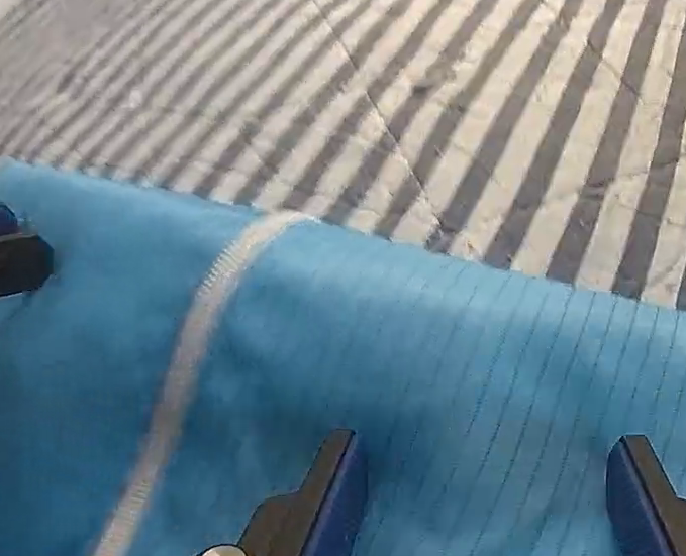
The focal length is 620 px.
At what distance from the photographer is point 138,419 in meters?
0.163

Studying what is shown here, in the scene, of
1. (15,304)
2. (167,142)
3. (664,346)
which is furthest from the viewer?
(167,142)

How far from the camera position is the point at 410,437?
5.40 inches

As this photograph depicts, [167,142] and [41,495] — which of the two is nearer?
[41,495]

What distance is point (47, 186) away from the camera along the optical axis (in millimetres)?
224

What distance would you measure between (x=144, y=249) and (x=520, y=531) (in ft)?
0.434

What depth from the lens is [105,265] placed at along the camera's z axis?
7.46 inches

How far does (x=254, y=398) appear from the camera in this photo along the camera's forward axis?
6.12 inches

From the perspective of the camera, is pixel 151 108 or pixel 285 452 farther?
pixel 151 108

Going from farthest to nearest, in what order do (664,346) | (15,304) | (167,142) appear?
(167,142)
(15,304)
(664,346)

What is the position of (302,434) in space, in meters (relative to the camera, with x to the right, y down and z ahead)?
(-0.010, 0.037, 0.147)

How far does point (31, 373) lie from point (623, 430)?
6.68 inches

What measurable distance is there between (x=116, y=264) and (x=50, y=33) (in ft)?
0.891

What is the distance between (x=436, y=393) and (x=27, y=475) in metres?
0.124

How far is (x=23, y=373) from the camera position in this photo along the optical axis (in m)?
0.181

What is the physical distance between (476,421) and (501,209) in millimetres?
97

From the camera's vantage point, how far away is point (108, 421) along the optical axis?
0.166 m

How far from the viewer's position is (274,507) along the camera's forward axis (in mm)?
97

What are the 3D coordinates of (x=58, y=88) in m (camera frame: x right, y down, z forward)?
(-0.167, -0.105, 0.321)

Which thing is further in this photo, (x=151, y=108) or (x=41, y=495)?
(x=151, y=108)

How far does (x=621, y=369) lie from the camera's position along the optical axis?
133mm

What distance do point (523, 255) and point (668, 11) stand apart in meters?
0.175

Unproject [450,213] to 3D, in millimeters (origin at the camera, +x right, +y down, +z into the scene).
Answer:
(36, -22, 212)
